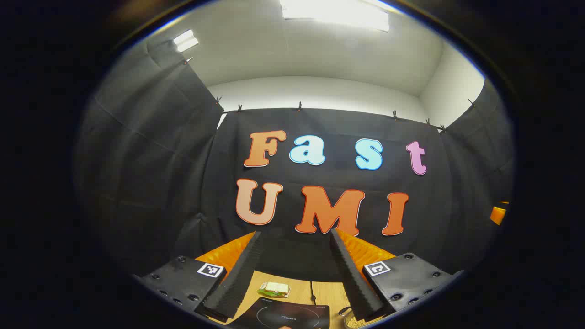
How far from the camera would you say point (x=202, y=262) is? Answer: 6.8 cm
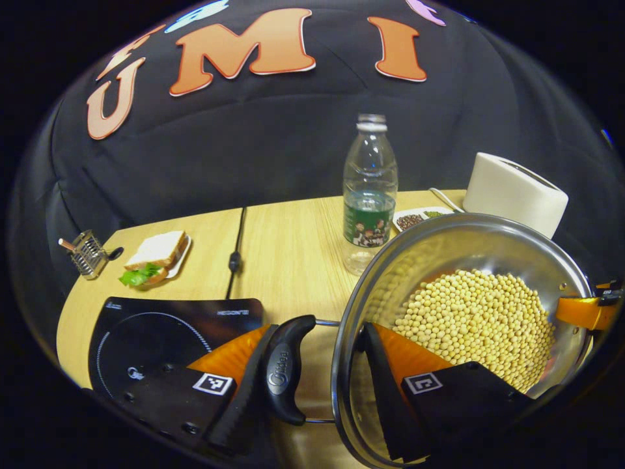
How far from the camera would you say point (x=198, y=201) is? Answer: 50.2 cm
